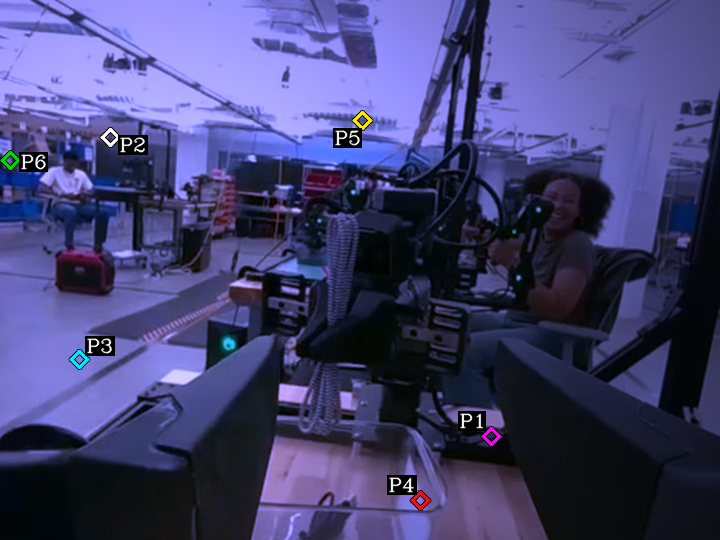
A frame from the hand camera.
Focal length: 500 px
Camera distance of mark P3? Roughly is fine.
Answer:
3.1 m
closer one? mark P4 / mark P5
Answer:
mark P4
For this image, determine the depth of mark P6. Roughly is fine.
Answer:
5.3 m
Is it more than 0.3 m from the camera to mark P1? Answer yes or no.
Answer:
yes
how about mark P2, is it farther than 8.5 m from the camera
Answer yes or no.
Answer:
no
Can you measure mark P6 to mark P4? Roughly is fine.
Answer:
6.3 m
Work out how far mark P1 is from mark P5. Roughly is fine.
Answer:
5.2 m
